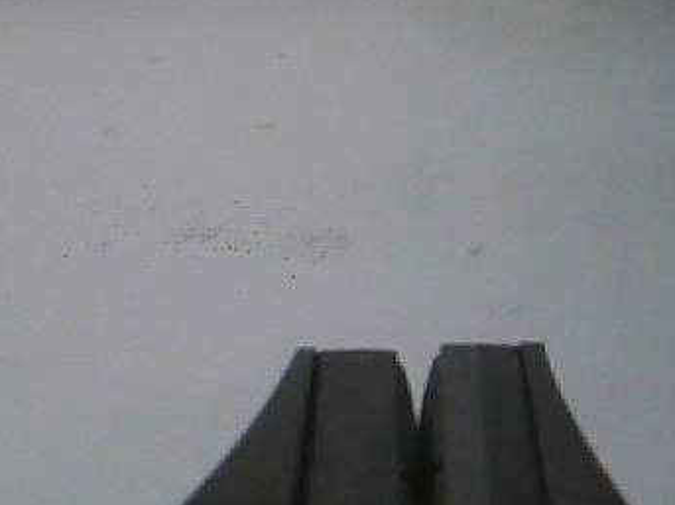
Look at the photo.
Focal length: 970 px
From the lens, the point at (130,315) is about 170.1 cm away.
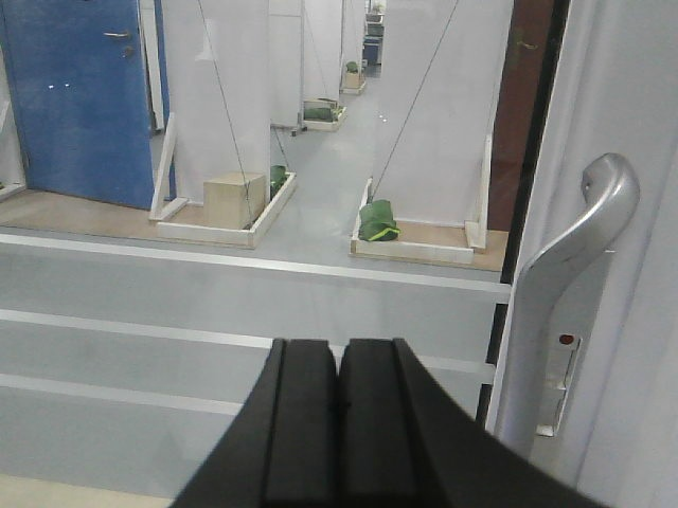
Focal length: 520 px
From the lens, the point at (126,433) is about 44.9 cm away.
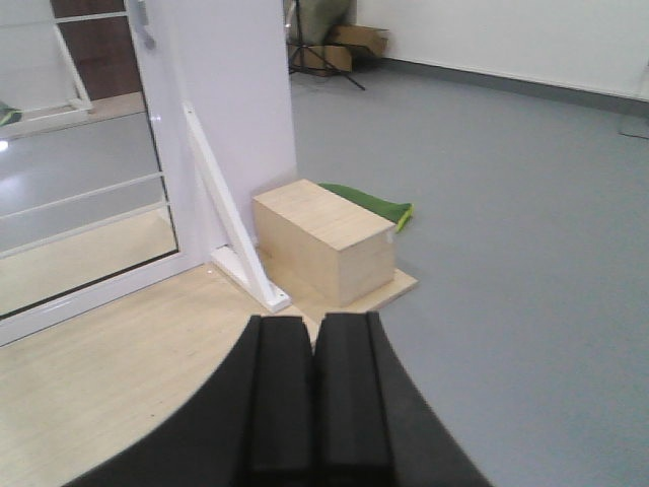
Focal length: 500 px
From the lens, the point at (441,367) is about 130.7 cm away.
